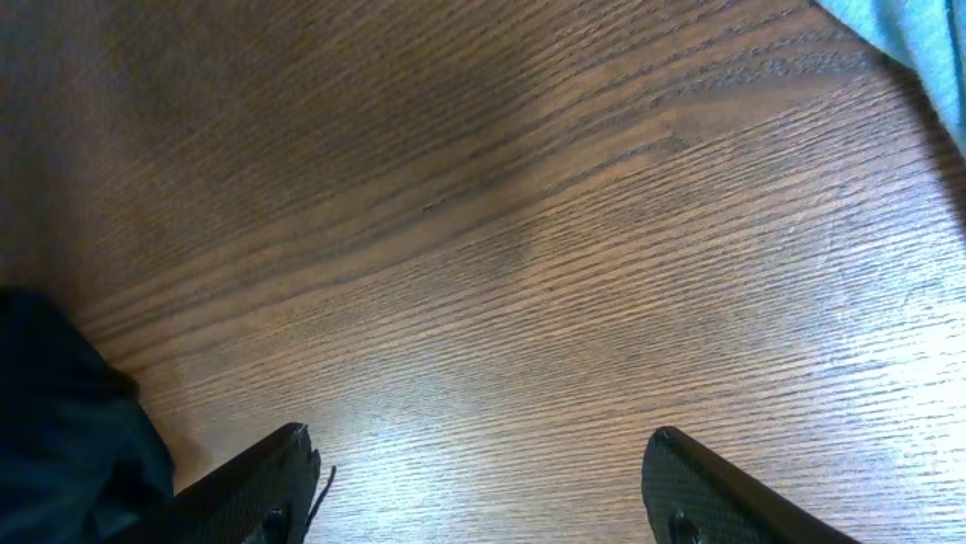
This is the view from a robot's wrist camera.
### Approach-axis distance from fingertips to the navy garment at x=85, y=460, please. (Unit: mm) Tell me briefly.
Around 96 mm forward.

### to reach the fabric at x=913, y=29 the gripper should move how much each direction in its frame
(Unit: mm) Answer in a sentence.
Move the gripper 87 mm to the right, 75 mm up and 38 mm forward.

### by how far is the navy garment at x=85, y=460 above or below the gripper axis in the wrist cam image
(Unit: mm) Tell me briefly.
Target offset 103 mm down.

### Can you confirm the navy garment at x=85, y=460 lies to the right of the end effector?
nope

